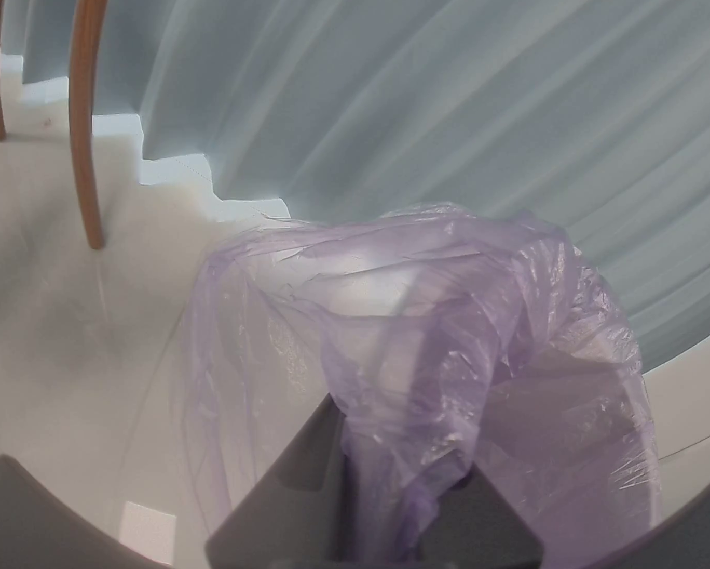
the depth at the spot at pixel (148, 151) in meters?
0.400 m
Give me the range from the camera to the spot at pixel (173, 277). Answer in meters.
0.409 m
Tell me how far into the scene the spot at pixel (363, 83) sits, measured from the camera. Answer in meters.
0.368 m
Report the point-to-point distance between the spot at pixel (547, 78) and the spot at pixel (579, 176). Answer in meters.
0.219 m
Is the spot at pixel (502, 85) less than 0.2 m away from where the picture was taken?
no
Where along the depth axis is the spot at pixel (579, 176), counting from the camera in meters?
0.415 m
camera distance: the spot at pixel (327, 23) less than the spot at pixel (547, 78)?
yes
